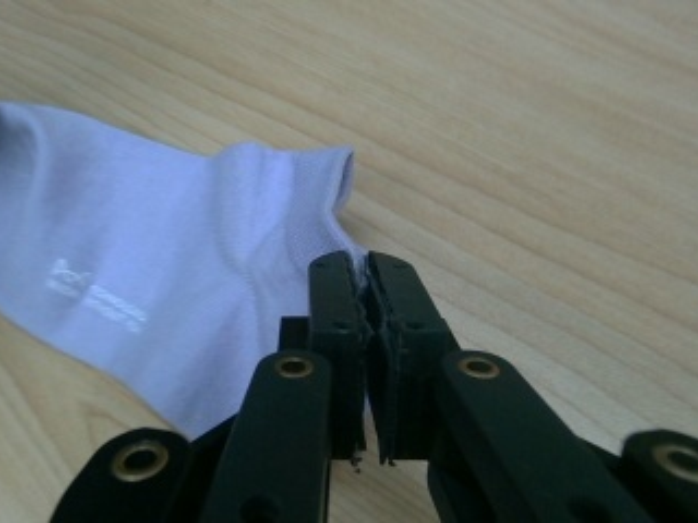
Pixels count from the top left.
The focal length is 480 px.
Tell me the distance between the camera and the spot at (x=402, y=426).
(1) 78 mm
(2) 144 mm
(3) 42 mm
(1) 78 mm
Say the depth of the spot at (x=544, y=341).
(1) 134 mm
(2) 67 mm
(1) 134 mm
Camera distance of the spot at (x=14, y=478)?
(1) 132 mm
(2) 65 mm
(1) 132 mm
